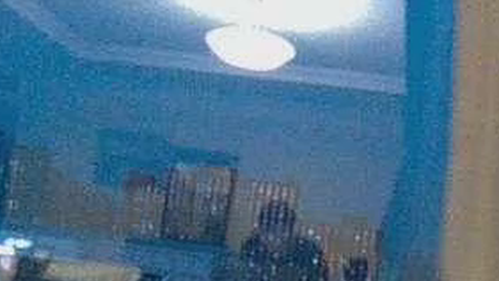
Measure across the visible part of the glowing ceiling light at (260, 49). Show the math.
Actual size ≈ 7.0 cm
Edge pixels: (206, 39), (291, 56)
Size in pixels = sqrt((291 - 206)^2 + (56 - 39)^2) = 87 px
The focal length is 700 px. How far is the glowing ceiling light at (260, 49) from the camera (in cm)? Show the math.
Distance from the camera = focal length * actual size / size in pixels = 700 * 7.0 / 87 = 56.3 cm
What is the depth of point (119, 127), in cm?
56.4
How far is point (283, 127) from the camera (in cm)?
55.5
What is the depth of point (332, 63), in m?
0.556
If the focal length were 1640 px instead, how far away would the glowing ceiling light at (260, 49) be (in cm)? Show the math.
Distance from the camera = focal length * actual size / size in pixels = 1640 * 7.0 / 87 = 132.0 cm
